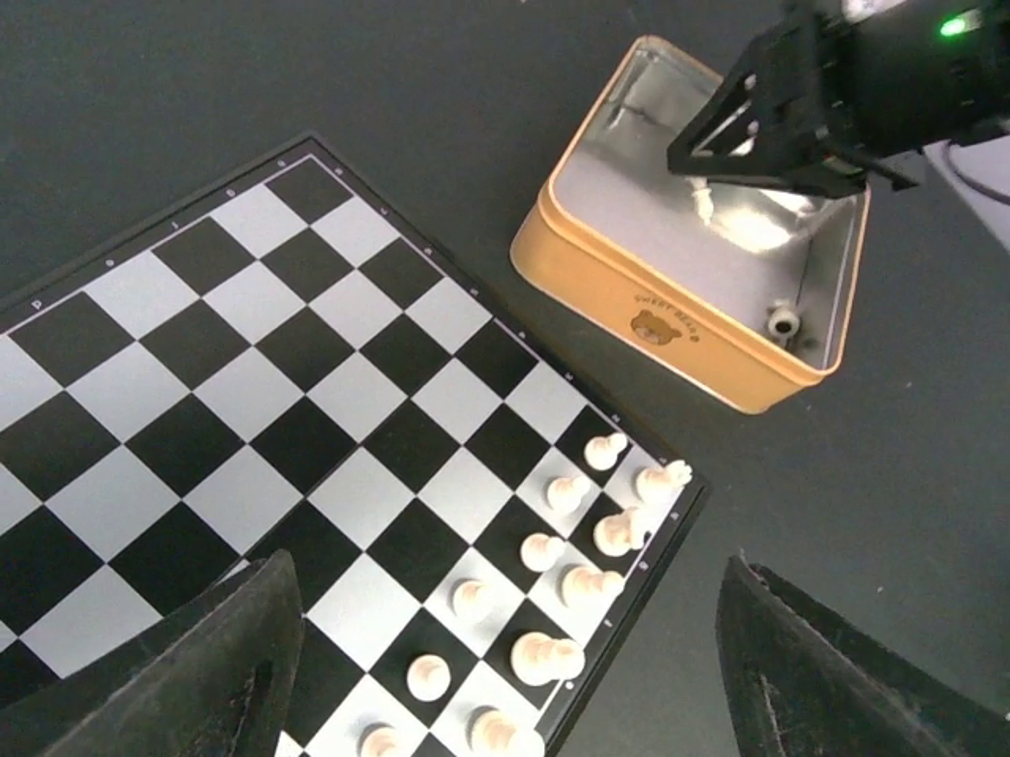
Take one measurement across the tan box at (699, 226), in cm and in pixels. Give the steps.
True size ≈ 20.1 cm
Edge pixels: (570, 145), (847, 318)
Size in pixels = √((847 - 570)² + (318 - 145)²) = 327 px
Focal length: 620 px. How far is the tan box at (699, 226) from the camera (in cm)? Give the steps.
Distance from the camera = focal length × true size / size in pixels = 620 × 20.1 / 327 = 38.1 cm
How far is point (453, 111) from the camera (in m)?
0.384
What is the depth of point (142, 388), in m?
0.245
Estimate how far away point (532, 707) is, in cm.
24.2
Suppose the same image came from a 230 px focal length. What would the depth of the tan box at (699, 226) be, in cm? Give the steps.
Distance from the camera = focal length × true size / size in pixels = 230 × 20.1 / 327 = 14.1 cm
